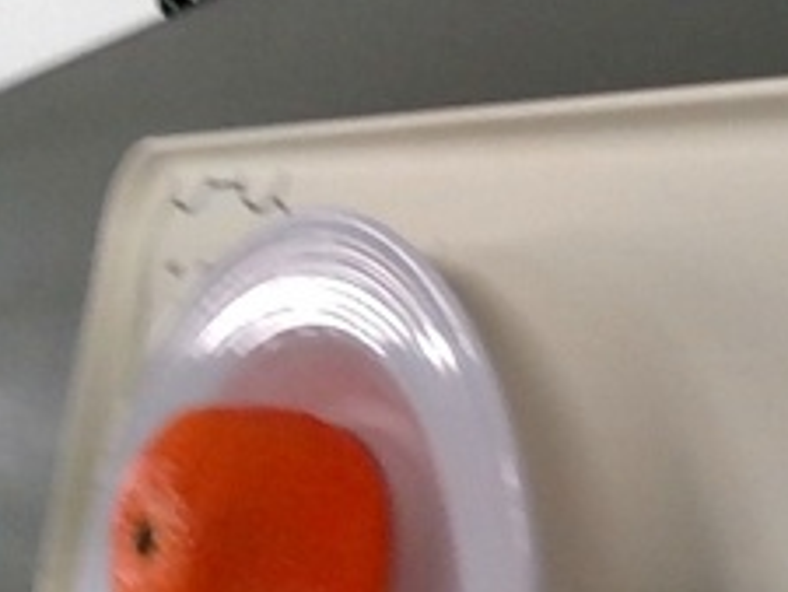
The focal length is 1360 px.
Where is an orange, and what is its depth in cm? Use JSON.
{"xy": [250, 513], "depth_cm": 31.6}
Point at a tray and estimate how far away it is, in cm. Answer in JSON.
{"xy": [723, 285], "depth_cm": 27.4}
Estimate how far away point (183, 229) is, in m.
0.476
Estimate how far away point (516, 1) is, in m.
0.351
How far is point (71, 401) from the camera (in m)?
0.511
